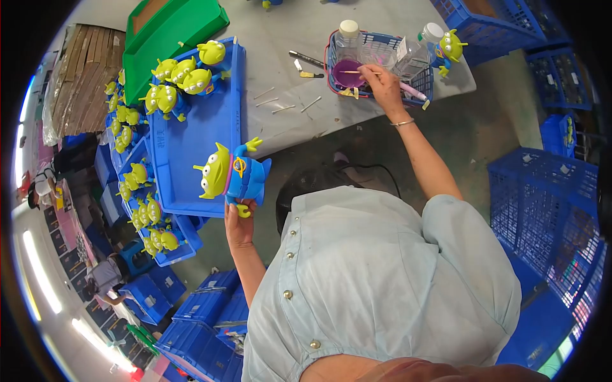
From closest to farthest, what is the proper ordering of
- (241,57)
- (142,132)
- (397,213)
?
1. (397,213)
2. (241,57)
3. (142,132)

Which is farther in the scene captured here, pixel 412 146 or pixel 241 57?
pixel 241 57

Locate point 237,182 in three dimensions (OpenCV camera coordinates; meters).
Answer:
(-0.148, -0.023, 0.341)

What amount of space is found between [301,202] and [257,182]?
10.2cm

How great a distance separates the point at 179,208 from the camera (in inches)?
22.68

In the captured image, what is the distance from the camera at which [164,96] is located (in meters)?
0.40

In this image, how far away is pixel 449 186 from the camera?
32.5cm

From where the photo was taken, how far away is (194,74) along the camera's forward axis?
384mm

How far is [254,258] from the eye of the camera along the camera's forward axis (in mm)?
421

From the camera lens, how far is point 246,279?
399 mm

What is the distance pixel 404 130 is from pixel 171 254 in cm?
112.9

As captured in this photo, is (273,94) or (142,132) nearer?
(273,94)

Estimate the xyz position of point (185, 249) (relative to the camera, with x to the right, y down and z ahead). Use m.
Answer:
(-0.602, 0.251, 0.719)

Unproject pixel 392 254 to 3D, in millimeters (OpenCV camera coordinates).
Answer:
(73, 59, 177)

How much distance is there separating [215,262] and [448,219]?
202.9 cm

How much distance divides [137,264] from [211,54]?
251.3 centimetres

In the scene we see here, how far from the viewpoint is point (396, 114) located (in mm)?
342

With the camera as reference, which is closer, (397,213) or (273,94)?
(397,213)

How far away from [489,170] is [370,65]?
64.76 inches

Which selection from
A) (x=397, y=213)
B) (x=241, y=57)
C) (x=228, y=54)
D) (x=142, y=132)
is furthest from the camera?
(x=142, y=132)

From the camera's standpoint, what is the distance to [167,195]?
59.3 centimetres

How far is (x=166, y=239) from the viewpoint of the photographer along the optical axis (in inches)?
24.35

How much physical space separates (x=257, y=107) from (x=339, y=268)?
0.52 m
